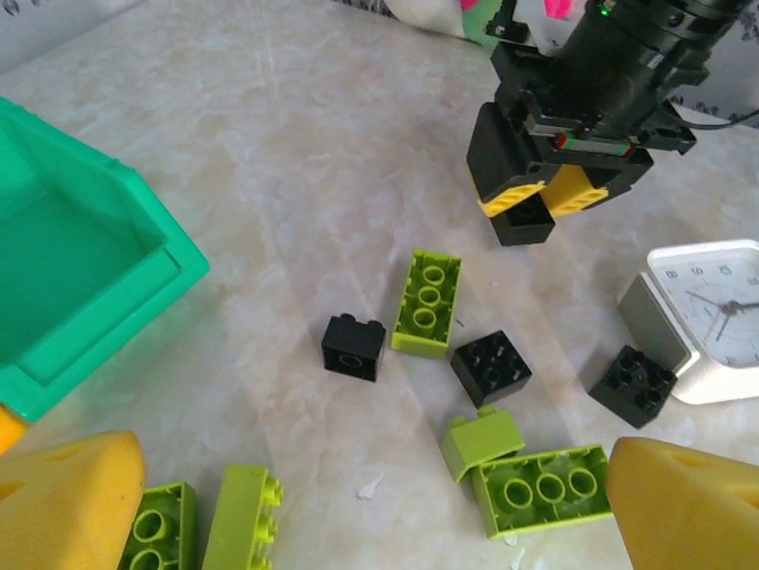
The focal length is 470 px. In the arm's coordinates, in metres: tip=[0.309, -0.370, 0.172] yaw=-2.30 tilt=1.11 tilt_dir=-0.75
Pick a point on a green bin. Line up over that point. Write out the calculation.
Green bin: pixel (96, 258)
Spot straight below the gripper: (362, 565)
Error right in the image: about -0.183 m
Error up in the image: about 0.176 m
Image right, in the arm's axes = (cos(yaw), sin(yaw)) = (cos(-2.30), sin(-2.30)) = (-0.666, -0.746)
Image up, in the arm's axes = (-sin(yaw), cos(yaw)) = (0.746, -0.666)
Move = error right * image right + error up * image up = -0.183 * (-0.666, -0.746) + 0.176 * (0.746, -0.666) = (0.253, 0.019) m
Goal = tip + move = (0.309, -0.370) + (0.253, 0.019) = (0.562, -0.351) m
Distance to move = sqrt(0.253^2 + 0.019^2) = 0.254 m
Lined up to begin with (within 0.02 m)? 0.254 >= 0.02, so no
